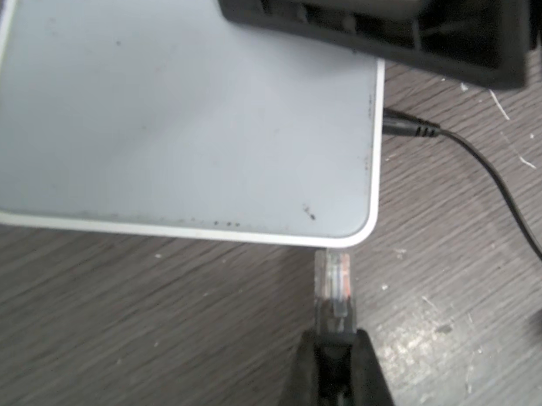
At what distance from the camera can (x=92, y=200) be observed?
0.294 feet

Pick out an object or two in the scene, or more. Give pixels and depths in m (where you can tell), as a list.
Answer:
- clear plug (333, 284)
- counter (84, 340): 0.105 m
- black power lead (498, 180): 0.101 m
- white switch (174, 114): 0.091 m

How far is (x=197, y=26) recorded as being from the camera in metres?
0.092

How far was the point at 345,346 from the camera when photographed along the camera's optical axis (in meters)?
0.082

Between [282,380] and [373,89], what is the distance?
0.094m

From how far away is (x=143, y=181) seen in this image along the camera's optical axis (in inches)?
3.53

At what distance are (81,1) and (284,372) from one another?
0.402 ft

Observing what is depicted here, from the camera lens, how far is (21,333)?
10.6 centimetres

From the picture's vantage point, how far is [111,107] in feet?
0.302

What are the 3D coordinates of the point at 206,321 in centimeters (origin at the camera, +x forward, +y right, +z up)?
(10.4, -1.9, -3.6)

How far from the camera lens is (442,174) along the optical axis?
0.337 feet

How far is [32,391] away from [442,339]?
129mm

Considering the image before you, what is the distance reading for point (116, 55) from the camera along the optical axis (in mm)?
93

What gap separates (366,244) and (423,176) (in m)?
0.033

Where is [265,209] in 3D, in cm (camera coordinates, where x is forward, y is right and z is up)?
(8.7, -0.1, -0.2)
